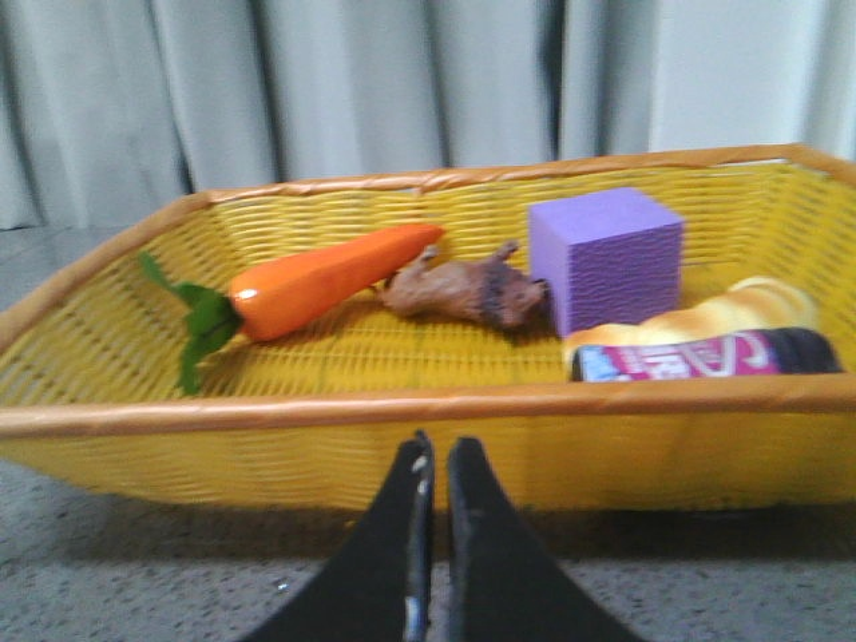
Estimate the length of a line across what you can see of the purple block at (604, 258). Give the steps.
True size ≈ 7.9 cm
Edge pixels: (532, 272), (682, 245)
Apparent size = sqrt((682 - 532)^2 + (272 - 245)^2) = 152 px
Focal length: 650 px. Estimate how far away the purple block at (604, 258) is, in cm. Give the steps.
Distance from the camera = focal length * true size / apparent size = 650 * 7.9 / 152 = 33.8 cm
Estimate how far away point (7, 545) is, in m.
0.239
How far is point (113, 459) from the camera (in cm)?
21.4
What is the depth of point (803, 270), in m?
0.363
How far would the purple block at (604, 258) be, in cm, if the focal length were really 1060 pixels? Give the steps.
Distance from the camera = focal length * true size / apparent size = 1060 * 7.9 / 152 = 55.1 cm
